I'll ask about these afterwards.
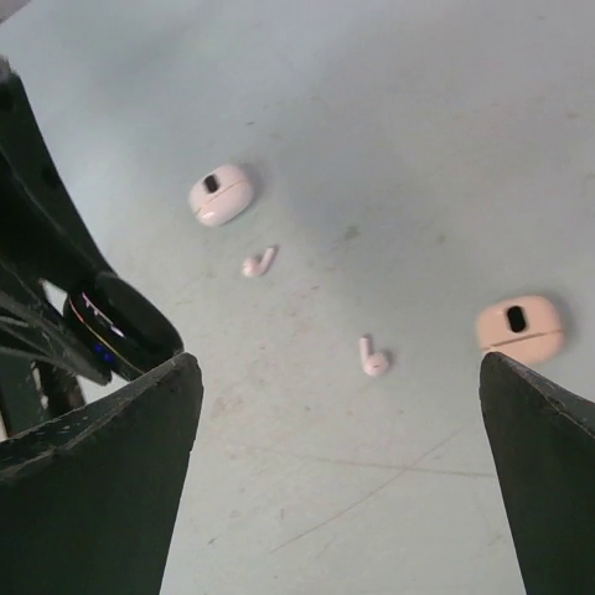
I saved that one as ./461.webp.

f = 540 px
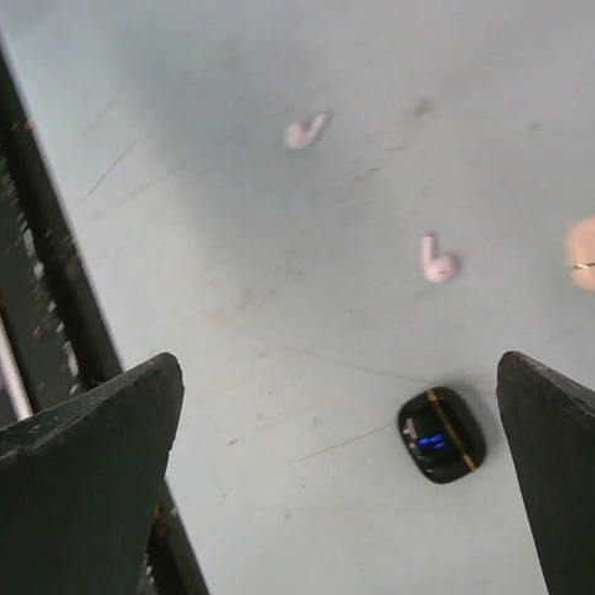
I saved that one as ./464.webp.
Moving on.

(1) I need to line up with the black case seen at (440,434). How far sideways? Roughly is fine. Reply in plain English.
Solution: Roughly 59 millimetres to the right for the black case seen at (440,434).
